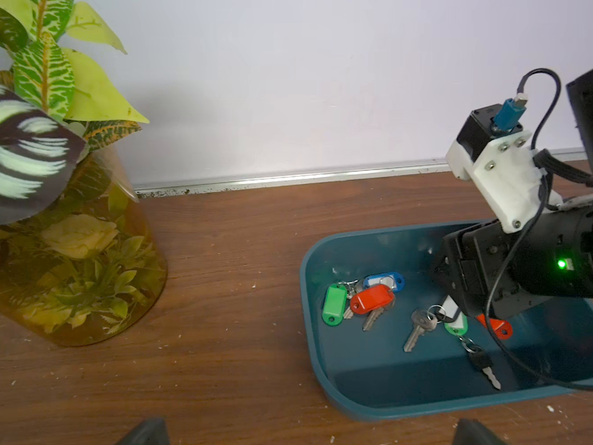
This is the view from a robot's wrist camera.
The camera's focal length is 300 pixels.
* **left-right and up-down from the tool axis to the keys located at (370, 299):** right by 7.3cm / down by 9.9cm
